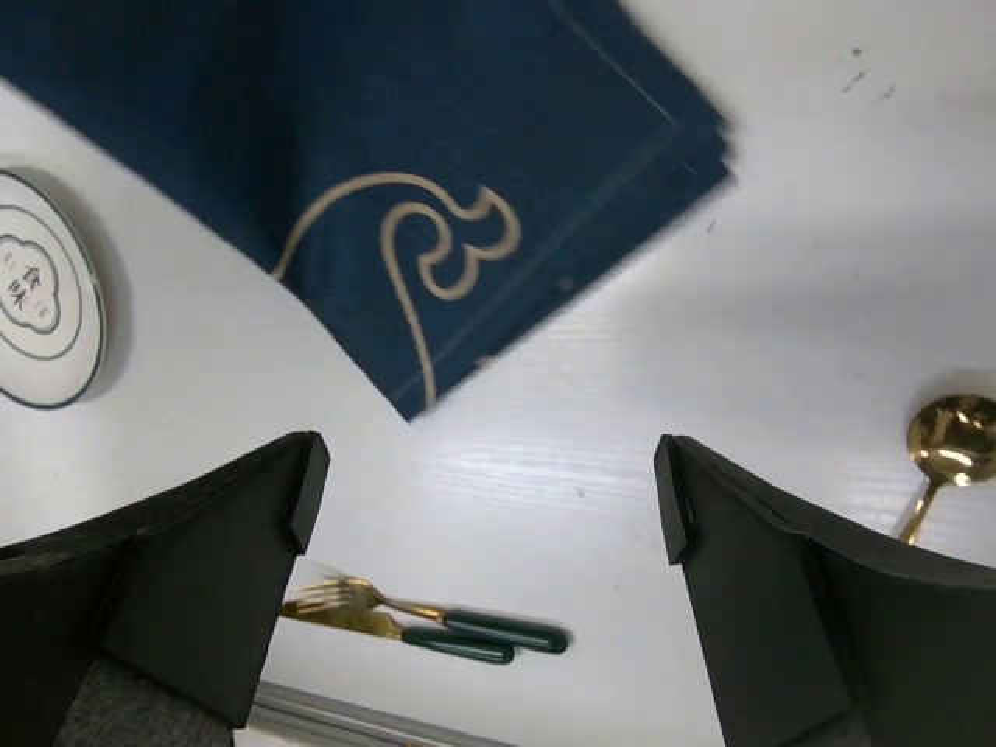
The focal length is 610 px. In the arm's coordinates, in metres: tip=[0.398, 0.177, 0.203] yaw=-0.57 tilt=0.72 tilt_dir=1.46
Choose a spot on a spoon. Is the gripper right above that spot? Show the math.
Spoon: pixel (953, 434)
Where the gripper would land: (631, 328)
Offset right in the picture ≈ 0.146 m
Offset up in the picture ≈ -0.039 m
Picture right, in the arm's axes = (cos(yaw), sin(yaw)) = (cos(-0.57), sin(-0.57)) = (0.842, -0.540)
Picture up, in the arm's axes = (-sin(yaw), cos(yaw)) = (0.540, 0.842)
Move = offset right * picture right + offset up * picture up = 0.146 * (0.842, -0.540) + (-0.039) * (0.540, 0.842) = (0.102, -0.112) m
Goal = tip + move = (0.398, 0.177) + (0.102, -0.112) = (0.500, 0.065) m
Length of the move = sqrt(0.102^2 + (-0.112)^2) = 0.151 m
Lined up (within 0.02 m)? 0.151 >= 0.02, so no
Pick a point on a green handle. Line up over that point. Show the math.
Green handle: pixel (537, 637)
Where the gripper would land: (631, 328)
Offset right in the picture ≈ -0.049 m
Offset up in the picture ≈ -0.196 m
Picture right, in the arm's axes = (cos(yaw), sin(yaw)) = (cos(-0.57), sin(-0.57)) = (0.842, -0.540)
Picture up, in the arm's axes = (-sin(yaw), cos(yaw)) = (0.540, 0.842)
Move = offset right * picture right + offset up * picture up = -0.049 * (0.842, -0.540) + (-0.196) * (0.540, 0.842) = (-0.147, -0.139) m
Goal = tip + move = (0.398, 0.177) + (-0.147, -0.139) = (0.251, 0.038) m
Length of the move = sqrt((-0.147)^2 + (-0.139)^2) = 0.202 m
Lined up before the move (within 0.02 m)? 0.202 >= 0.02, so no
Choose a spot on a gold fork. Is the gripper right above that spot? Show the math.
Gold fork: pixel (350, 592)
Where the gripper would land: (631, 328)
Offset right in the picture ≈ -0.189 m
Offset up in the picture ≈ -0.201 m
Picture right, in the arm's axes = (cos(yaw), sin(yaw)) = (cos(-0.57), sin(-0.57)) = (0.842, -0.540)
Picture up, in the arm's axes = (-sin(yaw), cos(yaw)) = (0.540, 0.842)
Move = offset right * picture right + offset up * picture up = -0.189 * (0.842, -0.540) + (-0.201) * (0.540, 0.842) = (-0.268, -0.067) m
Goal = tip + move = (0.398, 0.177) + (-0.268, -0.067) = (0.130, 0.110) m
Length of the move = sqrt((-0.268)^2 + (-0.067)^2) = 0.276 m
Lined up (within 0.02 m)? 0.276 >= 0.02, so no
